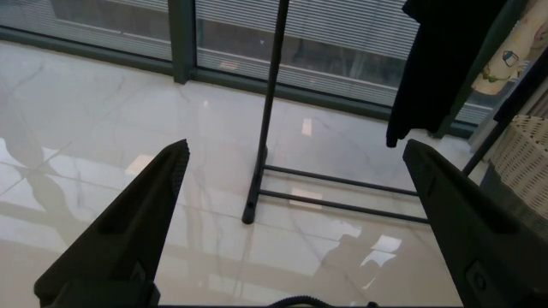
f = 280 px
What's the depth of the surface at 206,117 in this frame?
[1] 136.8 centimeters
[2] 201.1 centimeters
Answer: 1
What's the depth of the surface at 519,200 in this frame?
[1] 74.8 centimeters
[2] 36.8 centimeters
Answer: 1
What's the depth of the surface at 35,77 in this frame?
[1] 54.1 centimeters
[2] 230.3 centimeters
[3] 142.1 centimeters
[4] 87.7 centimeters
Answer: 3
What's the depth of the surface at 31,258 in this frame?
[1] 25.6 centimeters
[2] 73.1 centimeters
[3] 123.6 centimeters
[4] 43.3 centimeters
Answer: 2
